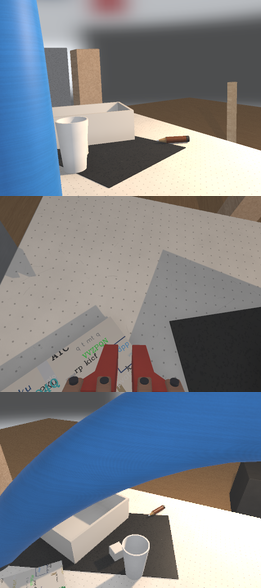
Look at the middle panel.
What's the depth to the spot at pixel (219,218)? 31.9 centimeters.
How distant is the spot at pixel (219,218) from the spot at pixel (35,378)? 35.4 centimeters.
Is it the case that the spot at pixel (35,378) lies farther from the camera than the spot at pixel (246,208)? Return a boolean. False
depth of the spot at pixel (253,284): 26.8 centimeters.
